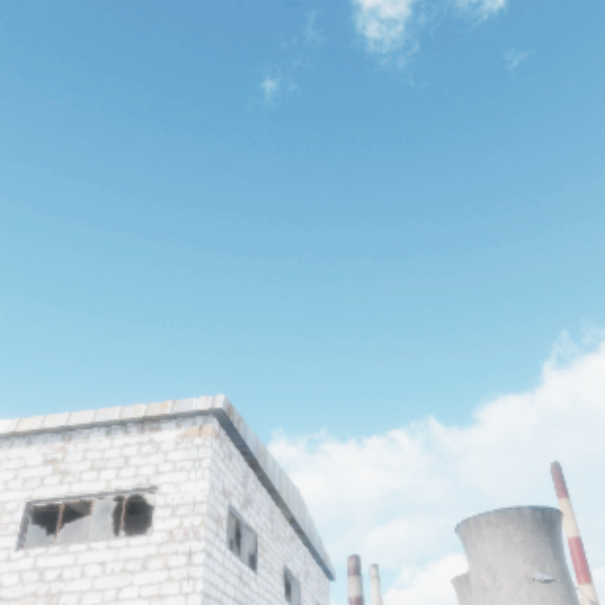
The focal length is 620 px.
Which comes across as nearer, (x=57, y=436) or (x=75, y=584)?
(x=75, y=584)

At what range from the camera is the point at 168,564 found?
41.8 ft

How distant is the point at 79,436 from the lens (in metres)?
14.9

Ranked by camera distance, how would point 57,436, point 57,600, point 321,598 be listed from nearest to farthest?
point 57,600 < point 57,436 < point 321,598

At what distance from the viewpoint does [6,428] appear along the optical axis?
49.3ft

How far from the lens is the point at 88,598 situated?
12.7 m

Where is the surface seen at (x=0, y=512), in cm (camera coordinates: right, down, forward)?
(-634, 459, 1412)

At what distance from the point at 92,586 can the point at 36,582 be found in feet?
3.94

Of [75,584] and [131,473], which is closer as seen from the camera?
[75,584]

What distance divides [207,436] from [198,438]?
8.7 inches

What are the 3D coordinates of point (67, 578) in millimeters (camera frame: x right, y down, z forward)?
(-4606, 5613, 12984)

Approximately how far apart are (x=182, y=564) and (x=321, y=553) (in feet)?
47.6

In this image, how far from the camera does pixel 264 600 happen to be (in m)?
16.9

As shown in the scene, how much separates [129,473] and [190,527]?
197 centimetres

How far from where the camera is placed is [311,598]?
23.9 metres

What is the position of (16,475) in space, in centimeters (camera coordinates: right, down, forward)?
(-621, 392, 1458)

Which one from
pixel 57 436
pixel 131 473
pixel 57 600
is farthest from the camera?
pixel 57 436

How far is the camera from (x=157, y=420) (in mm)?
14690

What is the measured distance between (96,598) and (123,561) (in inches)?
31.2

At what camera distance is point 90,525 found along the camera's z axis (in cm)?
2172

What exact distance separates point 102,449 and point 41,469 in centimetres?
135

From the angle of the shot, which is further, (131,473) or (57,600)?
(131,473)

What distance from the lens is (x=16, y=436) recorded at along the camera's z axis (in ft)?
49.5
